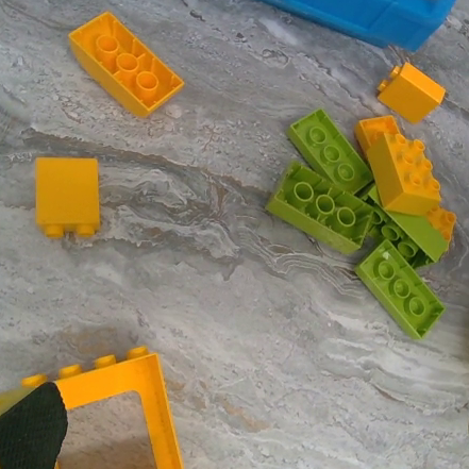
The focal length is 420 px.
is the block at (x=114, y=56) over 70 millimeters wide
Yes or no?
No.
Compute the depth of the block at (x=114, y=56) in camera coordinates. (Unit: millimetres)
The depth is 249 millimeters.
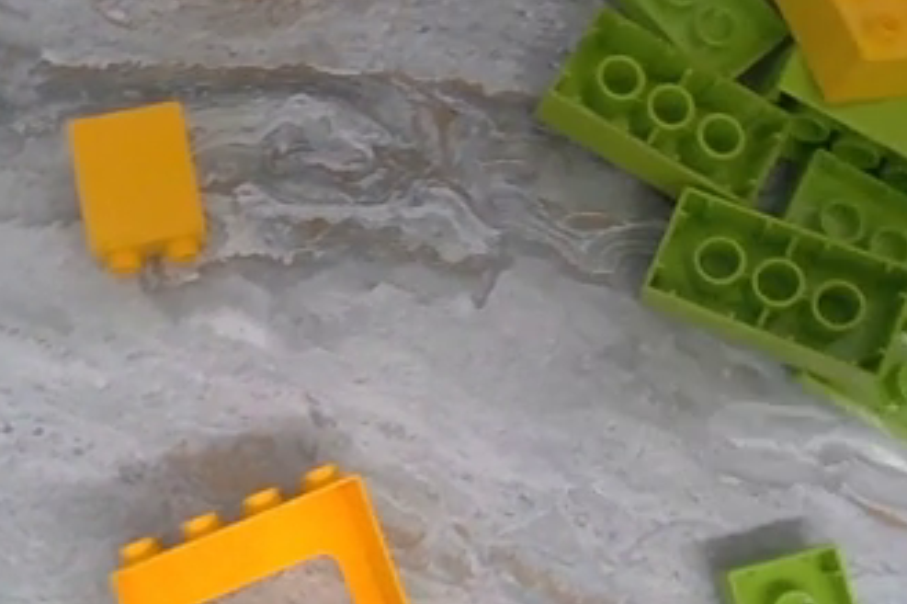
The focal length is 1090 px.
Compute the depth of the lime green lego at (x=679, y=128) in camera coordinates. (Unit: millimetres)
The depth is 299 millimeters.
